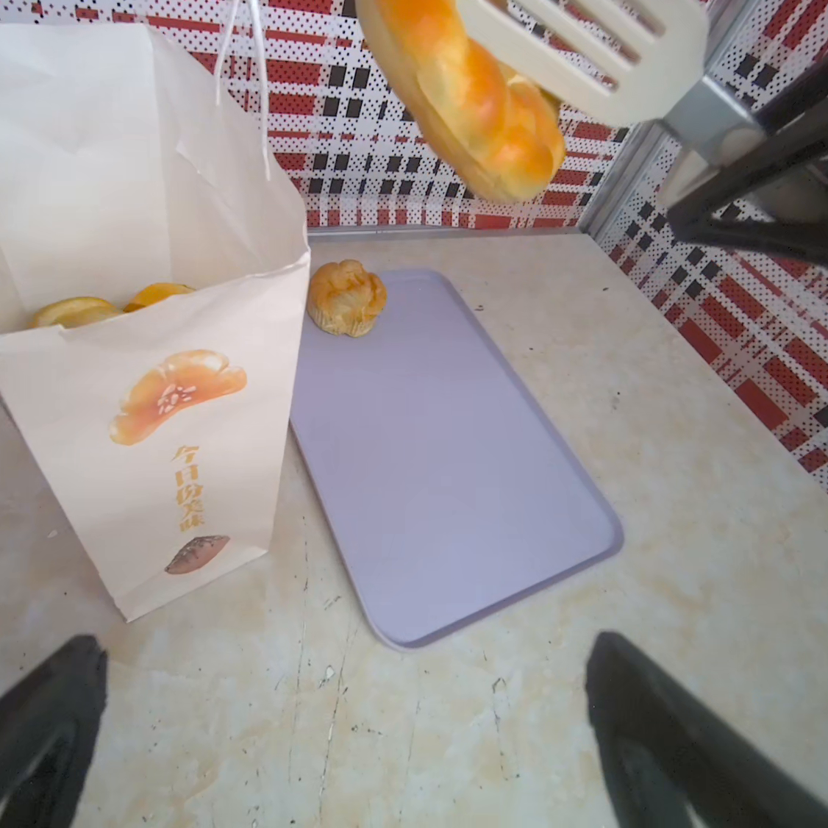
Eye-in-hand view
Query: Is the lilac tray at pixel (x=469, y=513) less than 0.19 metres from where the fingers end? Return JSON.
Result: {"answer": false}
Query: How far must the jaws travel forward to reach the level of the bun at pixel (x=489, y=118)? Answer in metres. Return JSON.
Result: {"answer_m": 0.11}
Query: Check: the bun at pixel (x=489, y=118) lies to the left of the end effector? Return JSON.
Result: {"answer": false}
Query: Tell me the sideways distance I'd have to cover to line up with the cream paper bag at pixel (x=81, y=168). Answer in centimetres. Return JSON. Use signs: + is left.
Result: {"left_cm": 17}
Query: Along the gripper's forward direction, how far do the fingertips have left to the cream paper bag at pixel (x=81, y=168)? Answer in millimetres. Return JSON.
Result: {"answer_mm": 283}
